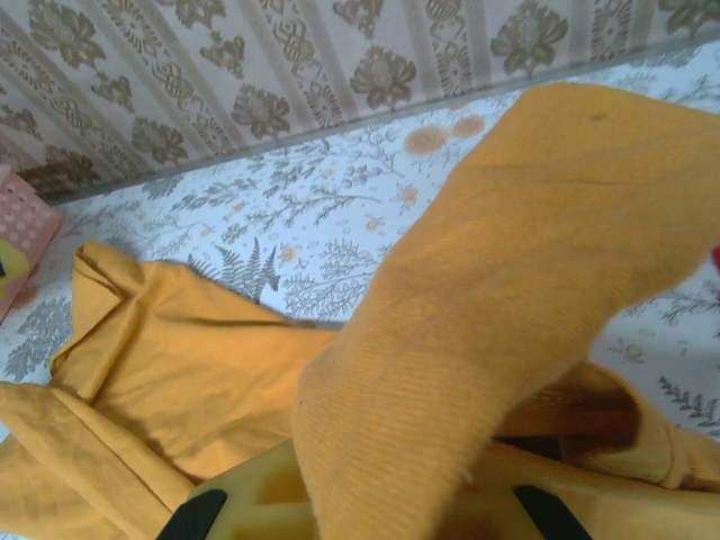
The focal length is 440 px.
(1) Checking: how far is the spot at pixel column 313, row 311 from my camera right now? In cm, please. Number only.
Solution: 34.4
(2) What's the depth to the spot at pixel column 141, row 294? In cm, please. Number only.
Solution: 40.0
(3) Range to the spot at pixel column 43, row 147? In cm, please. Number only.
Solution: 54.4
